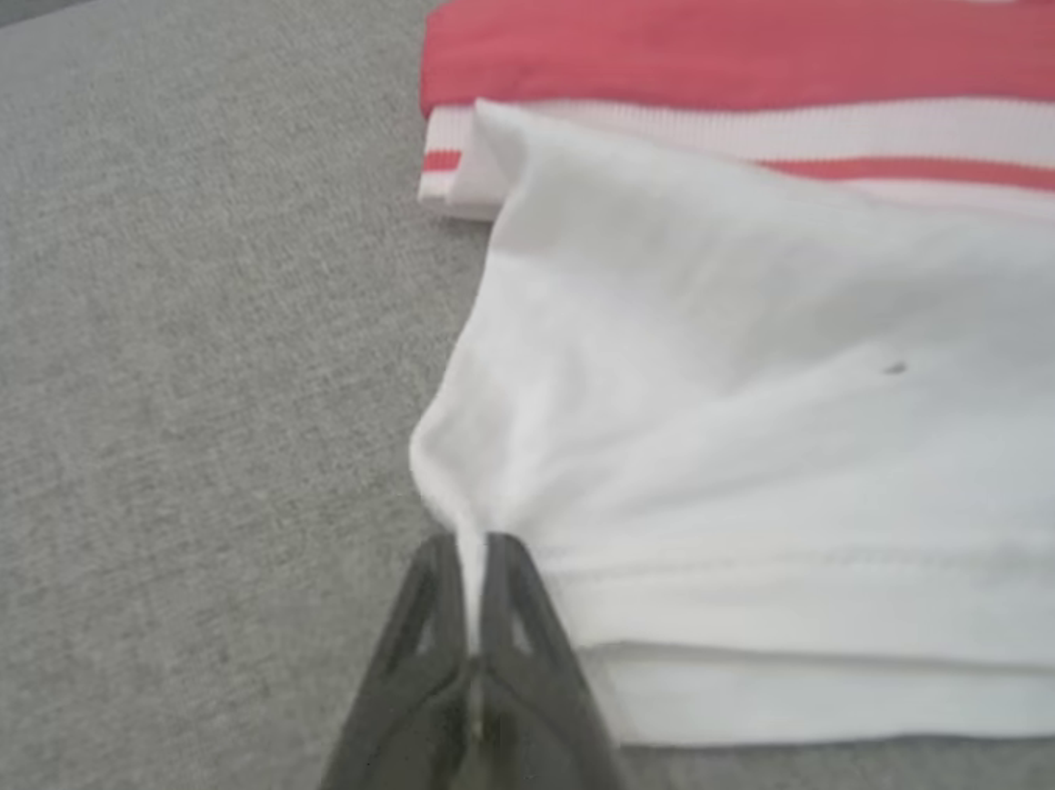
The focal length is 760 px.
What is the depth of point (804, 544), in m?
0.097
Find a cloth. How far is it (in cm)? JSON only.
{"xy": [951, 471], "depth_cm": 9.8}
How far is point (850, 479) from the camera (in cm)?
10.0
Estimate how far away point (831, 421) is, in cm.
10.2
